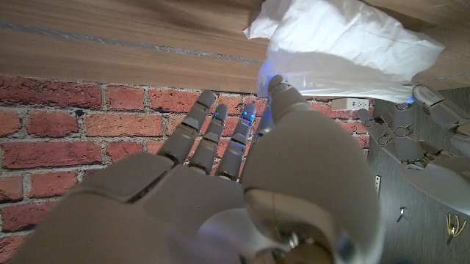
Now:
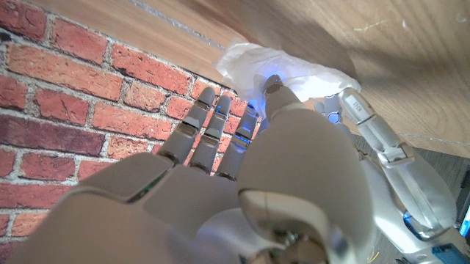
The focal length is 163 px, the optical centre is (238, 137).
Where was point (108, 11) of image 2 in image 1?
[145, 65]
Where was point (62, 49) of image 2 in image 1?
[115, 108]
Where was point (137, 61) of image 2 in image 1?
[169, 98]
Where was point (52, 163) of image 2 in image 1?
hidden
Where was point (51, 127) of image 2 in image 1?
hidden
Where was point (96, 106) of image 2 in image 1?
[147, 144]
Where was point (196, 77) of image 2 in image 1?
[218, 93]
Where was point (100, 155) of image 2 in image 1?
hidden
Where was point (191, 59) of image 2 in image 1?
[212, 79]
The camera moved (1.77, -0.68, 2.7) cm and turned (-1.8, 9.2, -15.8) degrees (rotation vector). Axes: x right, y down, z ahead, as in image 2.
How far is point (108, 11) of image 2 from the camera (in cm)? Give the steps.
Same point in image 1: (145, 65)
Lens distortion: small, but non-square pixels can throw off triangulation
Depth ≈ 24.1 cm
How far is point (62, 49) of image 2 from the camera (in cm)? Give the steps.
Same point in image 1: (115, 108)
Lens distortion: small, but non-square pixels can throw off triangulation
Depth ≈ 34.6 cm
